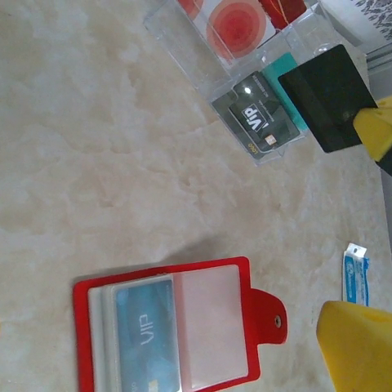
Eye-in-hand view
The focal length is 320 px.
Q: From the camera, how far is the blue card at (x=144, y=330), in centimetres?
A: 23.4
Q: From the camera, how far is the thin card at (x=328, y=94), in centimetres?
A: 25.8
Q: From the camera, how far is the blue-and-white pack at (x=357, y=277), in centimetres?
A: 49.2
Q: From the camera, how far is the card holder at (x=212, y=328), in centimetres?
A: 27.3
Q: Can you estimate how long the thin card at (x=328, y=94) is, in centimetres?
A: 7.9
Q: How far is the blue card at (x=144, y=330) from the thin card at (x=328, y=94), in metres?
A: 0.235
